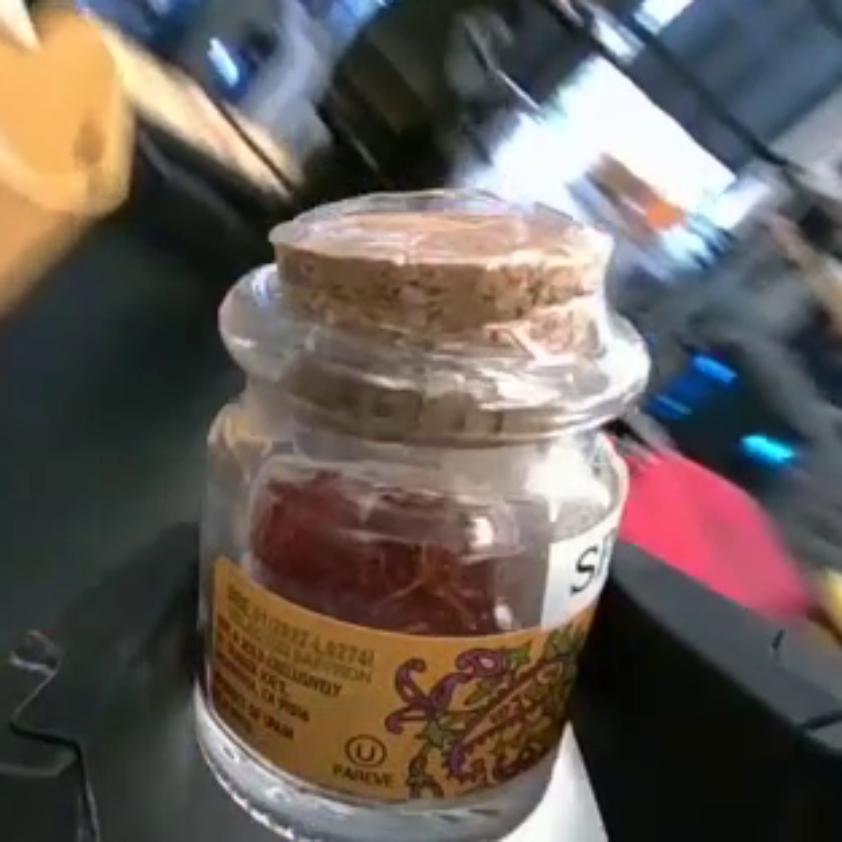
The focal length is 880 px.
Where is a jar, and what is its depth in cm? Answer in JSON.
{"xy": [418, 474], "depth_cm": 6.9}
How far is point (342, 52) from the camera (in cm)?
44.8
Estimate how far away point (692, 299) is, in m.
3.989
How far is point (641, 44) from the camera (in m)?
4.515
